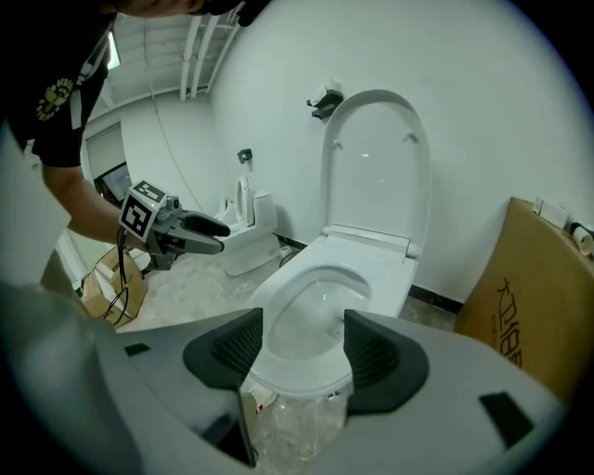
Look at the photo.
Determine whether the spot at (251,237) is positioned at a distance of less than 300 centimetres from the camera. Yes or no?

yes

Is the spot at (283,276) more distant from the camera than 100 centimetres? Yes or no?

no

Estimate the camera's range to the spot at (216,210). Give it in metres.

~2.33 metres

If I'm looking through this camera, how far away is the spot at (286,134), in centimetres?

~91 centimetres

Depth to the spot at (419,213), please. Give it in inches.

~13 inches

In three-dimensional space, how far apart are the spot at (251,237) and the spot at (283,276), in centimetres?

~84 centimetres

